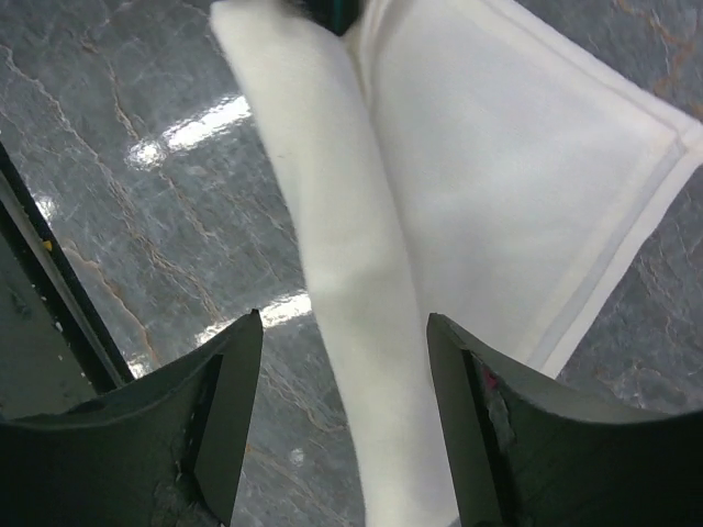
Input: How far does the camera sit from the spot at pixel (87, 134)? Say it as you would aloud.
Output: twenty-one centimetres
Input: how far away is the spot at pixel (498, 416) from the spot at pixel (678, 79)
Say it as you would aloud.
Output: nineteen centimetres
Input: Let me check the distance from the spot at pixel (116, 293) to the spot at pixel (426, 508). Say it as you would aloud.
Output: nineteen centimetres
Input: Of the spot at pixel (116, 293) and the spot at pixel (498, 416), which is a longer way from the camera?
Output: the spot at pixel (116, 293)
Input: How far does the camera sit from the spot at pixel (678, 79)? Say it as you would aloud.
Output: nineteen centimetres
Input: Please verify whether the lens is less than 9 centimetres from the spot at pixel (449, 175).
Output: nope
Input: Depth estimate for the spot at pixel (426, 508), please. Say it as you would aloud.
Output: twenty-one centimetres
